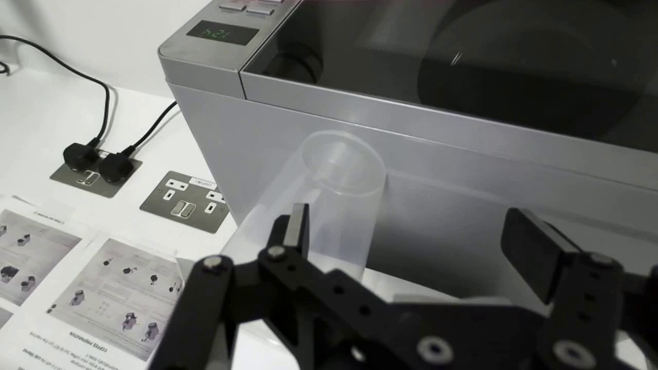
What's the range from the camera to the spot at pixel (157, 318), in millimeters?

466 mm

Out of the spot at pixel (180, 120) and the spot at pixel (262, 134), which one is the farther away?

the spot at pixel (180, 120)

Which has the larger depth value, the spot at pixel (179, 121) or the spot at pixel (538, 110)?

the spot at pixel (179, 121)

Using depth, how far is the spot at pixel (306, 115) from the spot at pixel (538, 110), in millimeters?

149 mm

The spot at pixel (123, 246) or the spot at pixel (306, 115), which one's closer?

the spot at pixel (306, 115)

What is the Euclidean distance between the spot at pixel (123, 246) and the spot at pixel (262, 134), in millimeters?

380 mm

